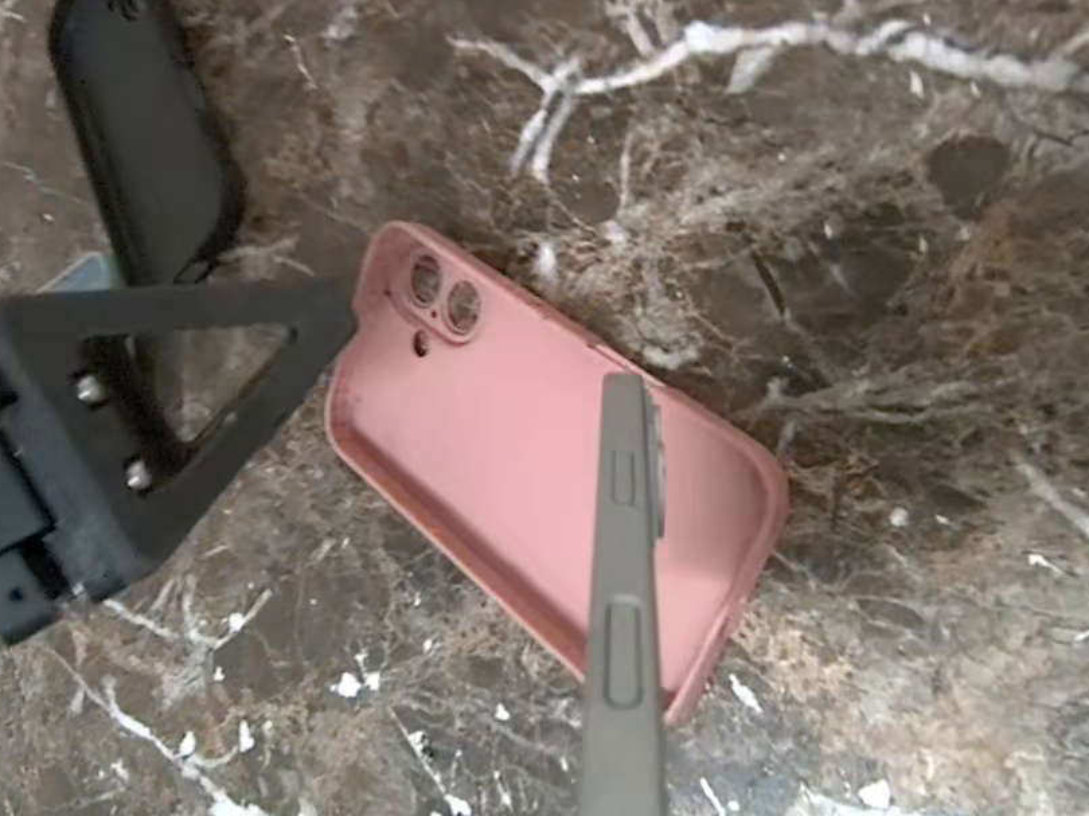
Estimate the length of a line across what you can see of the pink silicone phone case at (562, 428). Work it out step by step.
Actual span ≈ 7.5 cm
Edge pixels: (467, 573), (614, 350)
Span in pixels = √((614 − 467)² + (573 − 350)²) = 267 px
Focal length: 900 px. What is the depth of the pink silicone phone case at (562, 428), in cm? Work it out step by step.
Depth = focal length × actual span ÷ span in pixels = 900 × 7.5 ÷ 267 = 25.3 cm
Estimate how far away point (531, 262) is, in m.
0.254
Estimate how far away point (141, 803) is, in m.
0.371
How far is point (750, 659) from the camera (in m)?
0.217
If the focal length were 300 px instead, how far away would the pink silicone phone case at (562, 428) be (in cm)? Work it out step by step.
Depth = focal length × actual span ÷ span in pixels = 300 × 7.5 ÷ 267 = 8.4 cm
